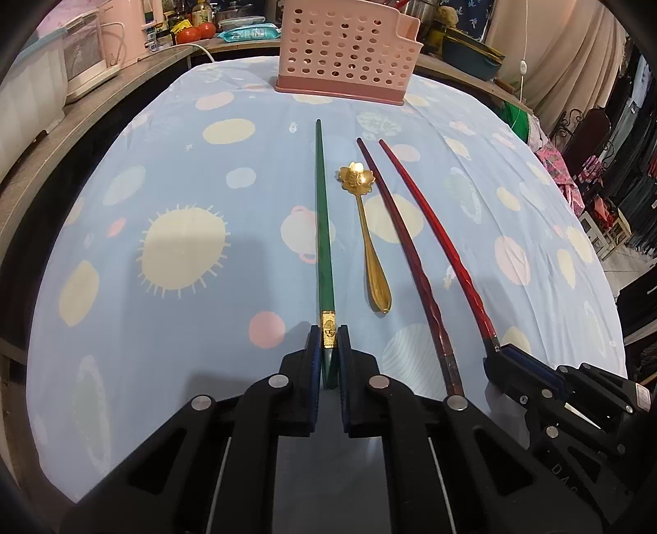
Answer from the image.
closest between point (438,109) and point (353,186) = point (353,186)
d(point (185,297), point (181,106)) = 26.7 centimeters
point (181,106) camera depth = 23.2 centimeters
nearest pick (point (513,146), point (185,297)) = point (185,297)
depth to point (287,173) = 18.2 centimeters
